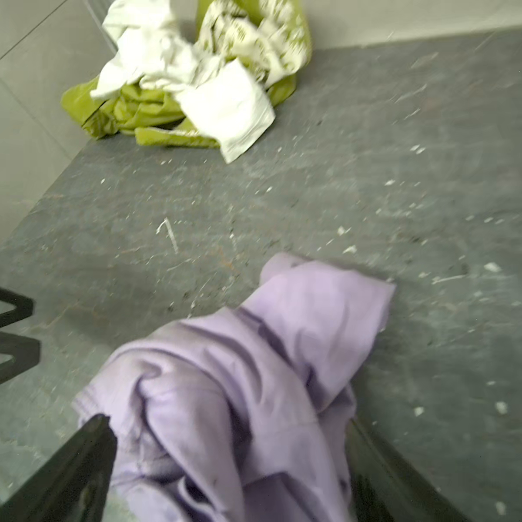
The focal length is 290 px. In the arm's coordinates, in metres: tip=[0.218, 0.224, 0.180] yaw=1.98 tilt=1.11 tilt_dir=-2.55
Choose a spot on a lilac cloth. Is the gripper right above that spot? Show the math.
Lilac cloth: pixel (227, 401)
Spot straight below the gripper: (288, 450)
Error right in the image ≈ -0.034 m
Error up in the image ≈ 0.025 m
Image right, in the arm's axes = (cos(yaw), sin(yaw)) = (cos(1.98), sin(1.98)) = (-0.398, 0.917)
Image up, in the arm's axes = (-sin(yaw), cos(yaw)) = (-0.917, -0.398)
Move = error right × image right + error up × image up = -0.034 × (-0.398, 0.917) + 0.025 × (-0.917, -0.398) = (-0.009, -0.041) m
New position = tip + move = (0.218, 0.224) + (-0.009, -0.041) = (0.209, 0.183) m
Length of the move = √((-0.009)² + (-0.041)²) = 0.042 m
Lined up (within 0.02 m)? 0.042 ≥ 0.02, so no
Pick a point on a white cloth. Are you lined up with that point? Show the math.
White cloth: pixel (221, 98)
Spot straight below the gripper: (288, 450)
Error right in the image ≈ -0.042 m
Error up in the image ≈ 0.377 m
Image right, in the arm's axes = (cos(yaw), sin(yaw)) = (cos(1.98), sin(1.98)) = (-0.398, 0.917)
Image up, in the arm's axes = (-sin(yaw), cos(yaw)) = (-0.917, -0.398)
Move = error right × image right + error up × image up = -0.042 × (-0.398, 0.917) + 0.377 × (-0.917, -0.398) = (-0.329, -0.189) m
New position = tip + move = (0.218, 0.224) + (-0.329, -0.189) = (-0.111, 0.035) m
Length of the move = √((-0.329)² + (-0.189)²) = 0.379 m
Lined up (within 0.02 m)? 0.379 ≥ 0.02, so no
